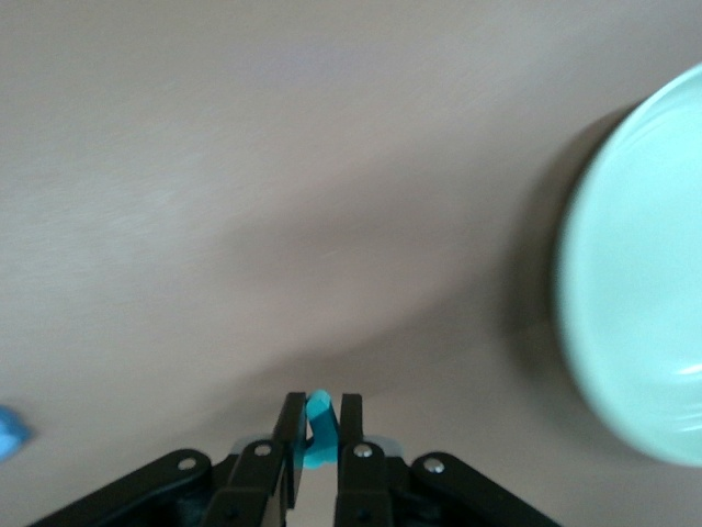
What depth would a depth sensor at the camera report for the point at (536, 496)? No need to be exact. Write numbers in words.
Answer:
twenty-three centimetres
quick q: the point at (162, 470) under 6 centimetres from the cam?
Answer:
no
how far away is the point at (355, 200) from the point at (162, 470)
No need to be exact. Write numbers in words.
Answer:
thirteen centimetres
